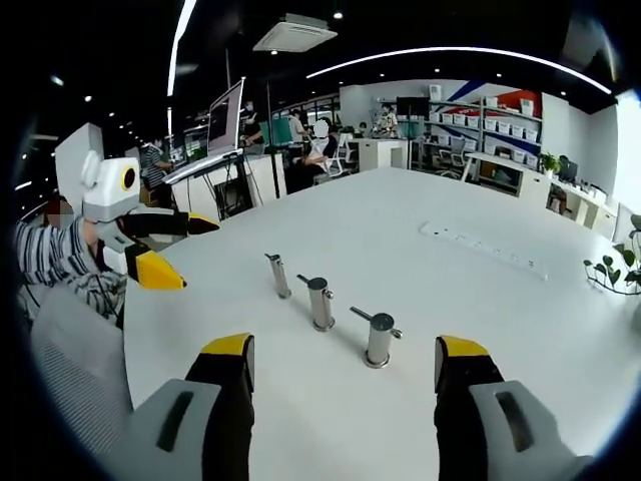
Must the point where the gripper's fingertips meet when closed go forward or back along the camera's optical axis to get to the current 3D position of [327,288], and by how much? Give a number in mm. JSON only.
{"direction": "forward", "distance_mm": 75}

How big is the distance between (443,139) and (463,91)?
4.971 ft

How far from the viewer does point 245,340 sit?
92mm

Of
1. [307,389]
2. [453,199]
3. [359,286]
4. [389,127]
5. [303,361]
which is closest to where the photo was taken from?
[307,389]

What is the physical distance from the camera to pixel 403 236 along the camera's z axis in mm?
399

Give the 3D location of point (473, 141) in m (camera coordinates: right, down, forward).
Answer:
(3.021, -2.242, 3.458)

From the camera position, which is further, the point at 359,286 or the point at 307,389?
the point at 359,286

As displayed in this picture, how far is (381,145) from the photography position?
10.191 feet

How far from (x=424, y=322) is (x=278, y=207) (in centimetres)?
48.2

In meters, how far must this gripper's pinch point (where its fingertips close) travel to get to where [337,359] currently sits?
0.088

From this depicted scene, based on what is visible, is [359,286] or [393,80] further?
[393,80]

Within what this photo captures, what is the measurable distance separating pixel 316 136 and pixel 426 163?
3.155 m

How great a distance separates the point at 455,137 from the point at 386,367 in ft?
17.220

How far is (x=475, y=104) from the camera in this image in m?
3.172

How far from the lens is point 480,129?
3.227 m

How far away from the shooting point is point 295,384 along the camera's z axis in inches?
6.70

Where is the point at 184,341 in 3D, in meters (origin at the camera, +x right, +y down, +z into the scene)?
(-0.192, 0.124, 0.204)

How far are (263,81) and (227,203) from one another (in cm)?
157.4

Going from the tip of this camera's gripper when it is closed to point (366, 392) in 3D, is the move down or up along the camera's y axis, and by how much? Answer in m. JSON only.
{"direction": "down", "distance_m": 0.073}

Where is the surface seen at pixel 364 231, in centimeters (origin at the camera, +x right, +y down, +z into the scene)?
(6.1, -2.7, 42.5)

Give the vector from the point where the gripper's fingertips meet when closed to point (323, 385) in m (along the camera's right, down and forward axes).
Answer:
(-0.014, 0.070, 0.043)

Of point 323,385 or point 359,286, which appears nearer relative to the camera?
point 323,385

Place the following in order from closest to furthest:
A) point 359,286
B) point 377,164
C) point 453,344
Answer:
point 453,344
point 359,286
point 377,164

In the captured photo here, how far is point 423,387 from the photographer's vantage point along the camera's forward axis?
15.5cm

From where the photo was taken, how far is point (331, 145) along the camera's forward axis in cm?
242.9

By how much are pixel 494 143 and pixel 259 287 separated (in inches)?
199.98

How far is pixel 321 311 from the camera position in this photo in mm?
212
